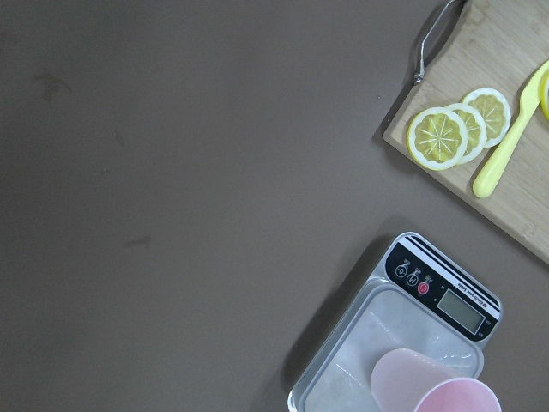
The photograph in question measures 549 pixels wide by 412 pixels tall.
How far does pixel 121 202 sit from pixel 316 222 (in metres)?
0.177

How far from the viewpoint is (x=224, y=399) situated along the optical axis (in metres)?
0.371

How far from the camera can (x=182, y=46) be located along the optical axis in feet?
1.131

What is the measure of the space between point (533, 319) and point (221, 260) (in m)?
0.348

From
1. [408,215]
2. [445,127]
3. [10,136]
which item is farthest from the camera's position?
[408,215]

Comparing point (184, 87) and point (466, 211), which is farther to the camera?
point (466, 211)

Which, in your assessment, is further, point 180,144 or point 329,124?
point 329,124

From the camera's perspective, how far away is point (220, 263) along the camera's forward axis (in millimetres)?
363

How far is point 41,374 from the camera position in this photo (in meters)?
0.337

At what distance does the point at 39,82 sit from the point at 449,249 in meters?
0.408

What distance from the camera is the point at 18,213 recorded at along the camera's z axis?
32.6 centimetres

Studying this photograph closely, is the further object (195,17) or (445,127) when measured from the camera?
(445,127)

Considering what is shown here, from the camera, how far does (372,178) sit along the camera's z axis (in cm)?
38.8

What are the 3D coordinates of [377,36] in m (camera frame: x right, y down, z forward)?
(0.098, -0.164, 0.380)

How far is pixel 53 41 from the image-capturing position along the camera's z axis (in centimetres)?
32.4

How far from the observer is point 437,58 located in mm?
384

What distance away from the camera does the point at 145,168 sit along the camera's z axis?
0.345m

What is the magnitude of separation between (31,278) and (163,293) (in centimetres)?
10.8

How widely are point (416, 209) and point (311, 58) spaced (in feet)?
0.587

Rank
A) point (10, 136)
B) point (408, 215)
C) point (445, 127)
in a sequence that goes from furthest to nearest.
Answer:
point (408, 215), point (445, 127), point (10, 136)

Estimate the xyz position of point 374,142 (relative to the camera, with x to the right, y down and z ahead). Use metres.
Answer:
(0.096, -0.063, 0.387)

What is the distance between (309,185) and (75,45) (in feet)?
0.761

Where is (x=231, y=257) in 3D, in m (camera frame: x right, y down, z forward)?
(-0.040, 0.045, 0.365)
